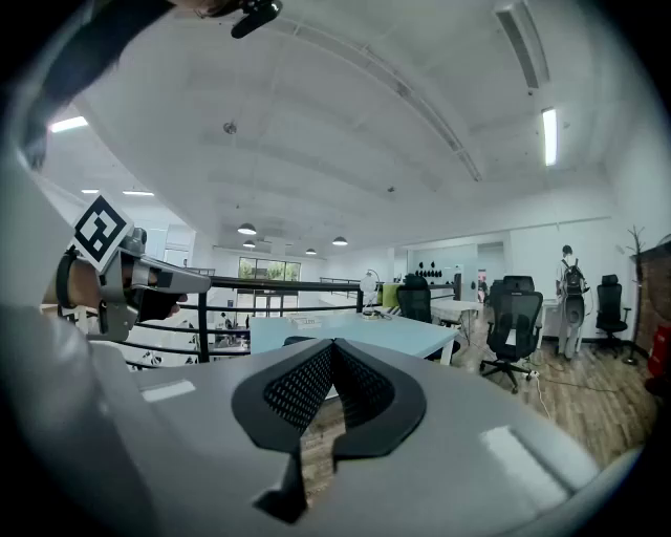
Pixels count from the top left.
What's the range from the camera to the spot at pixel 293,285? 122 centimetres.
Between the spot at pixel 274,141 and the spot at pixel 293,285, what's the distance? 305 centimetres.
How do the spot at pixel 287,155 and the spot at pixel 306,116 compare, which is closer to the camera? The spot at pixel 306,116.
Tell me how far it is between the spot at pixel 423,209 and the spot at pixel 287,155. 372 centimetres.
